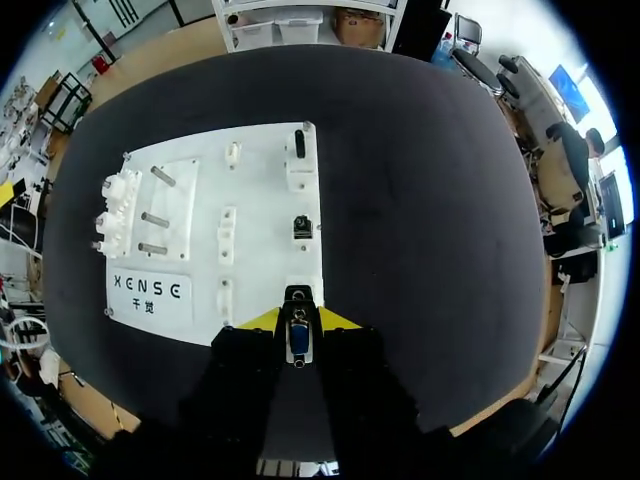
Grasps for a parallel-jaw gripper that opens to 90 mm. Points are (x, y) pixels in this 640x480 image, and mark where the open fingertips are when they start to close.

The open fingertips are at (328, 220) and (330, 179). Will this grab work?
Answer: No

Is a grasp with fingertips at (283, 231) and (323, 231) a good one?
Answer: Yes

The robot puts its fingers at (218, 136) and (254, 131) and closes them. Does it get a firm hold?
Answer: No

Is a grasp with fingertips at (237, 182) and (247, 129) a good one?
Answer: No

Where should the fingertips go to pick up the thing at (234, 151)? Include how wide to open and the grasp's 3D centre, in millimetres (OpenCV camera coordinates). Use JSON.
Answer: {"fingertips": [[220, 156], [248, 153]], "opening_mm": 34, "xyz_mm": [-84, -89, 218]}

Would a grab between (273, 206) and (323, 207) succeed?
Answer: No

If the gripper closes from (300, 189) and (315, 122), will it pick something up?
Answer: Yes

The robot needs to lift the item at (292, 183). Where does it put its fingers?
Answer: [[275, 151], [325, 153]]

